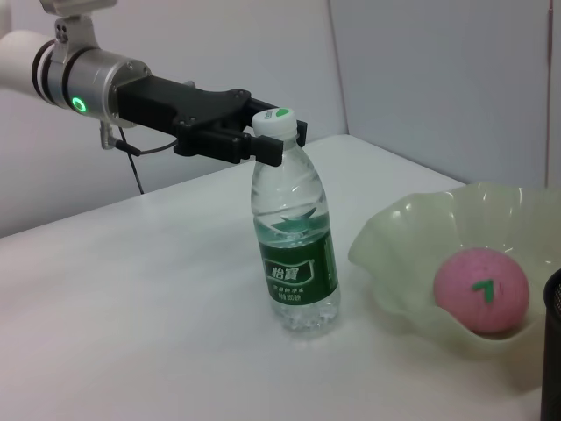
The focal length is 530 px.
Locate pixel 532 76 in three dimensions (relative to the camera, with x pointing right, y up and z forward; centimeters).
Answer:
(23.3, 12.8, 50.8)

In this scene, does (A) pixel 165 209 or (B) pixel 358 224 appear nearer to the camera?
(B) pixel 358 224

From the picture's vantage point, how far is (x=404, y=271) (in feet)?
1.556

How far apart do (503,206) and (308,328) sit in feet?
0.707

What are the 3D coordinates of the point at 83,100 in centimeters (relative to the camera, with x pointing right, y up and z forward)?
(-15.5, 8.5, 40.9)

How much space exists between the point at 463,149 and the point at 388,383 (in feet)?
1.159

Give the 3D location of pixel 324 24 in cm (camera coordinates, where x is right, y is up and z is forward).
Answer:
(6.0, 29.1, 83.1)

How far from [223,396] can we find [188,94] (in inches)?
8.94

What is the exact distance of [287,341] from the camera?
44.1cm

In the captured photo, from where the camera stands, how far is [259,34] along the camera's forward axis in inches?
31.88

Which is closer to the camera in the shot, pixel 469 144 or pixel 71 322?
pixel 71 322

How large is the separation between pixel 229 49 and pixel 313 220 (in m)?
0.489

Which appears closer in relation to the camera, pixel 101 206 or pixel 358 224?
pixel 358 224

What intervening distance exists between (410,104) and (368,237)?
12.19 inches

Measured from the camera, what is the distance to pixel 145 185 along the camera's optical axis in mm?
854

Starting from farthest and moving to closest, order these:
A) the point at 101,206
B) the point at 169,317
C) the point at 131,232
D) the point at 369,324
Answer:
the point at 101,206 > the point at 131,232 > the point at 169,317 > the point at 369,324

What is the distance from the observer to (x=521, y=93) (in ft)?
1.731

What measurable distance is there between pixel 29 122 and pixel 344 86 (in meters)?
0.473

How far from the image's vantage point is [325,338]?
0.437 meters

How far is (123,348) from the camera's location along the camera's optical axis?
473mm

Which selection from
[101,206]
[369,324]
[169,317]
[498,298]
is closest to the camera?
[498,298]

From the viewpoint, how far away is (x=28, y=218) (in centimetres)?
78.9

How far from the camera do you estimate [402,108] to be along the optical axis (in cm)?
72.6
